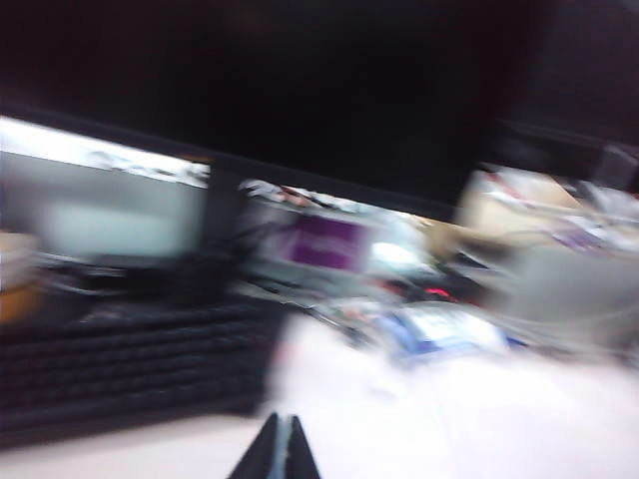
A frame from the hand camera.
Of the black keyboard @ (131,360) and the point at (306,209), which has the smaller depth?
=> The black keyboard @ (131,360) is nearer.
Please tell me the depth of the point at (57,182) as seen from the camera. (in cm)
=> The camera is 60.7 cm from the point at (57,182).
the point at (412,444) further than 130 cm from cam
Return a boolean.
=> False
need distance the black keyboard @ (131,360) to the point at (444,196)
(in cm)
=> Roughly 36.5 cm in a straight line.
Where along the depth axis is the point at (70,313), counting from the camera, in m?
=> I'd estimate 0.583 m.
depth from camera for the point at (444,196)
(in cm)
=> Depth: 42.2 cm.
